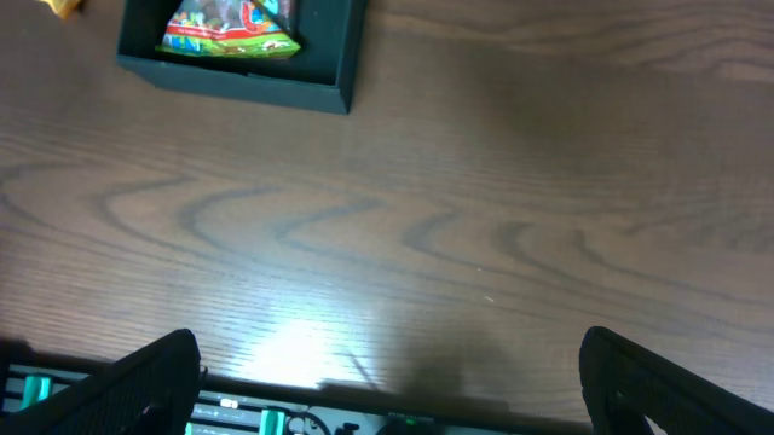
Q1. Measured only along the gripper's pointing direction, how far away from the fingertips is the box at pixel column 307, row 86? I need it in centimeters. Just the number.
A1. 28.3

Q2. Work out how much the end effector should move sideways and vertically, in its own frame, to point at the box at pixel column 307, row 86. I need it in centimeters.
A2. left 6.8, then up 3.2

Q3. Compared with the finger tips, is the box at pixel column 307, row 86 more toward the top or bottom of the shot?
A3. top

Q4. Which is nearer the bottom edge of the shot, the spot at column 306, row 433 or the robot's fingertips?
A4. the spot at column 306, row 433

